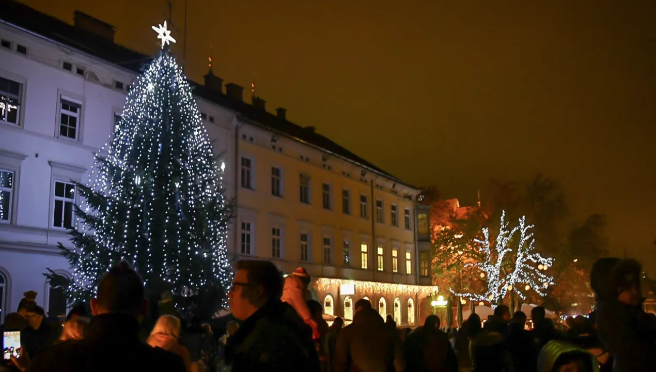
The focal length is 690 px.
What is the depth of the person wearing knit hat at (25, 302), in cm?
973.4
